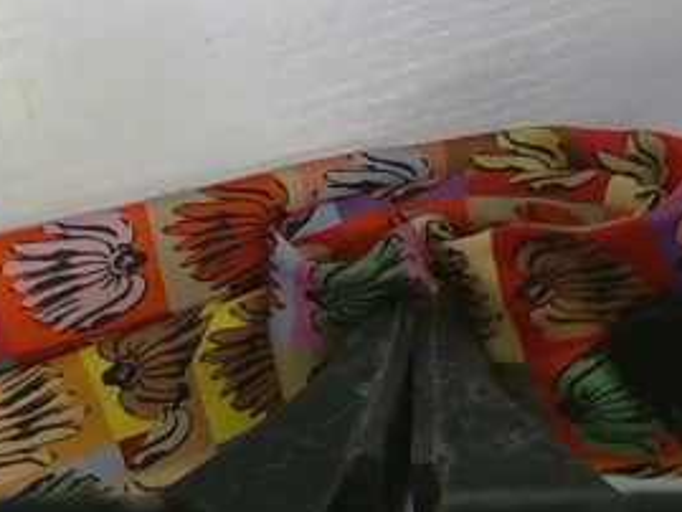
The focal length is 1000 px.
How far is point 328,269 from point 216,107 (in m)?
0.033

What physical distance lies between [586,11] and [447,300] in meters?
0.057

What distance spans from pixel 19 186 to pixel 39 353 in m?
0.025

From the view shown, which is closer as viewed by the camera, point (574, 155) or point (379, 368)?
point (379, 368)

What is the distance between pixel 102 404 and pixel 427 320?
1.74 inches

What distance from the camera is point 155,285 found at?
5.47 inches

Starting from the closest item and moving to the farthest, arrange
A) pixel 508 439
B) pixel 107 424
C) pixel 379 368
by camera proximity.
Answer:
pixel 508 439
pixel 379 368
pixel 107 424

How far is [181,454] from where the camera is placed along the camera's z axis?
0.138 meters

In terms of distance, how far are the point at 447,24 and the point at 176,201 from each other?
0.051m

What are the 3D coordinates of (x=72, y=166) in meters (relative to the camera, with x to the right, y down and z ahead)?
(-0.038, -0.013, 0.147)

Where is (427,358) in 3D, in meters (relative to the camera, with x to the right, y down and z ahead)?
(0.010, 0.012, 0.117)

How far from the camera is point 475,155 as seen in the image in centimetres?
14.9

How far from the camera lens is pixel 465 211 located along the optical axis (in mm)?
137

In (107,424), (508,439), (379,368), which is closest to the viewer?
(508,439)

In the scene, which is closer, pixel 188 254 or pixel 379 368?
pixel 379 368

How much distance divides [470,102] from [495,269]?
0.040 m

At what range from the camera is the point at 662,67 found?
0.533 ft

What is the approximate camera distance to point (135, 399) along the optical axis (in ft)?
0.449

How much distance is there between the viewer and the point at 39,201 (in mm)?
148

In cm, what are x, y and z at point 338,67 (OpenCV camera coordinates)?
(0.0, -2.9, 15.2)

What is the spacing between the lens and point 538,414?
131 millimetres

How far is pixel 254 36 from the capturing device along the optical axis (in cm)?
14.8

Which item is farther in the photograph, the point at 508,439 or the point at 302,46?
the point at 302,46
